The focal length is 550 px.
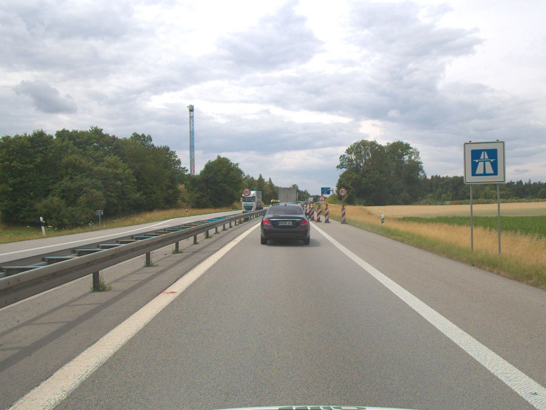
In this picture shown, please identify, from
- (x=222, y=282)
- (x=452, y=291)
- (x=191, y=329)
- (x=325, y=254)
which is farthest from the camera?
(x=325, y=254)

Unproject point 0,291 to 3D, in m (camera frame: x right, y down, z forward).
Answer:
(-2.85, 0.87, 5.89)

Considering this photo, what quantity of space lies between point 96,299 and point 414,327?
516 cm

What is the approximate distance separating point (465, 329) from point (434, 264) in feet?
23.9

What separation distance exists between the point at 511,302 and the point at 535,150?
9798mm

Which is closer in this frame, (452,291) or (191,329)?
(191,329)

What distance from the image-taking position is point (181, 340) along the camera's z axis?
616 cm

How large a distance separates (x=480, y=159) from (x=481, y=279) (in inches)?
284

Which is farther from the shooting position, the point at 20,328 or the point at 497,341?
the point at 20,328

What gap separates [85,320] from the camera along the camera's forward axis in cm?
722

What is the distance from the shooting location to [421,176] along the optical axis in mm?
17652

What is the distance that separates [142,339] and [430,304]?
4.39 m

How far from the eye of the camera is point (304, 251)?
17.3m

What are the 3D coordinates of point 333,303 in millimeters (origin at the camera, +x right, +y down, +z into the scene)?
(920, 1413, 8287)

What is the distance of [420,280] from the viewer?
10.7 meters

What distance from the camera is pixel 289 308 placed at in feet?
25.8

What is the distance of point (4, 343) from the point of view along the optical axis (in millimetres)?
6248

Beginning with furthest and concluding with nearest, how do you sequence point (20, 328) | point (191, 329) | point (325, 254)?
point (325, 254), point (20, 328), point (191, 329)

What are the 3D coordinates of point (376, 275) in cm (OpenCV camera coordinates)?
(220, 141, 1158)

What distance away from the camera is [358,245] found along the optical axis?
19.6 m

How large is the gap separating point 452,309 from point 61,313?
18.1 ft

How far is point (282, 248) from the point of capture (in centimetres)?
1834

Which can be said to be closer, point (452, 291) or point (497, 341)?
point (497, 341)
